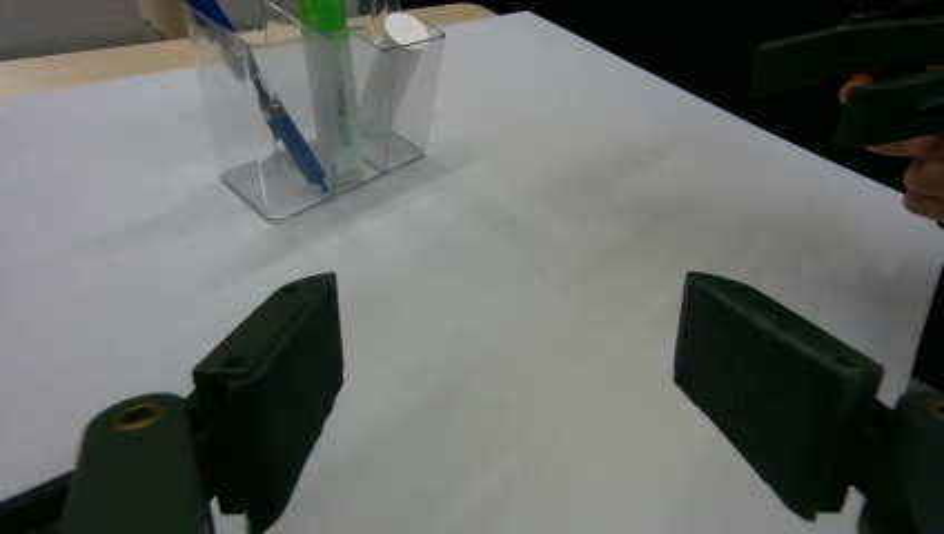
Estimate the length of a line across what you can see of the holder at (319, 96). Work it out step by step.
True span ≈ 13.1 cm
Edge pixels: (206, 113), (431, 106)
Apparent span = √((431 - 206)² + (113 - 106)²) = 225 px
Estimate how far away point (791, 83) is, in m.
0.250
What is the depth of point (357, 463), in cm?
18.9
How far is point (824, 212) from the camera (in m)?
0.399
